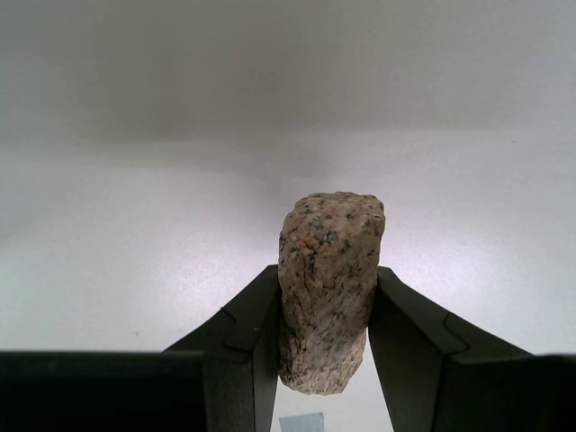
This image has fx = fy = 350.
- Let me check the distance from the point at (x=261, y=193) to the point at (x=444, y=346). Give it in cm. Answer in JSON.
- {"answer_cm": 9.8}
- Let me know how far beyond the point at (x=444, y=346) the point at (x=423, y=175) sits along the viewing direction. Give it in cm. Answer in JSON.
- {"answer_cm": 8.5}
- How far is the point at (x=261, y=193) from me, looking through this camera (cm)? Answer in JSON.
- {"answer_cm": 14.4}
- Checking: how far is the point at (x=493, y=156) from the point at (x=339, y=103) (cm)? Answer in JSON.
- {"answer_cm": 6.9}
